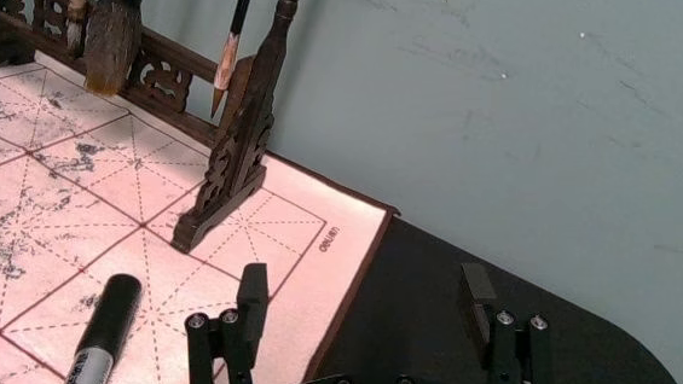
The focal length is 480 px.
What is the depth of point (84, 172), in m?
0.34
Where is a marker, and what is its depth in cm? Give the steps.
Pixel: (100, 344)
Endpoints: (79, 342), (117, 357)
Apparent size = √((117 - 79)² + (357 - 342)²) = 41 px
Actual size ≈ 1.9 cm
Distance = focal length · actual size / apparent size = 480 · 1.9 / 41 = 22.2 cm
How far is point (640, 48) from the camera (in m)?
0.34
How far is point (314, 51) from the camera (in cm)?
41.3
